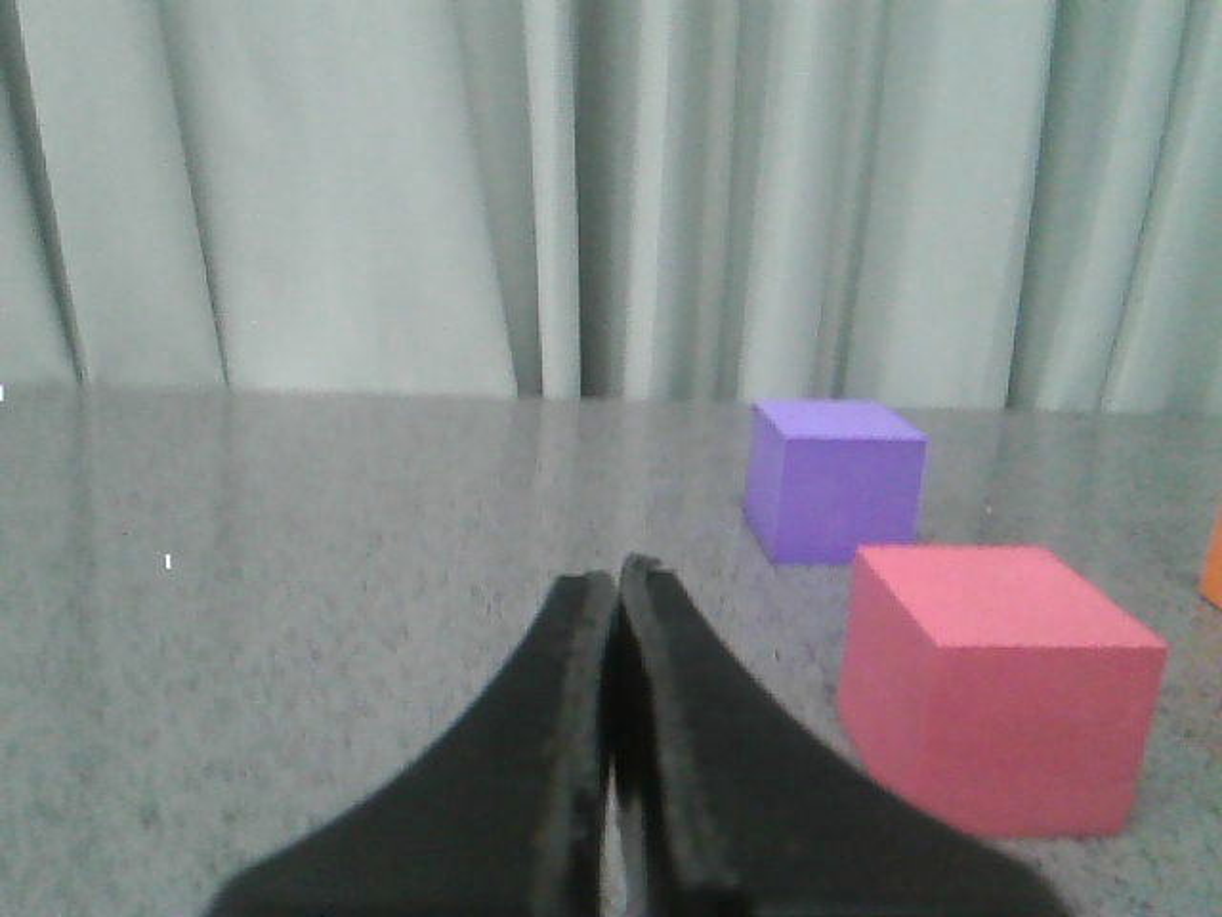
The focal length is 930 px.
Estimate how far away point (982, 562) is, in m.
0.276
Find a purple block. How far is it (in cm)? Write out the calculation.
Location: (833, 467)
Edges: (747, 479), (921, 485)
Size in the image = √((921 − 747)² + (485 − 479)²) = 174 px
Physical size ≈ 7.9 cm
Distance from the camera = focal length × physical size / size in the image = 930 × 7.9 / 174 = 42.2 cm
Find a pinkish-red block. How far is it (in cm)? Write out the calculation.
Location: (999, 686)
Edges: (843, 670), (1154, 709)
Size in the image = √((1154 − 843)² + (709 − 670)²) = 313 px
Physical size ≈ 8.3 cm
Distance from the camera = focal length × physical size / size in the image = 930 × 8.3 / 313 = 24.7 cm
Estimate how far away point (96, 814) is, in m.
0.244
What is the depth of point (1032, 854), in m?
0.241
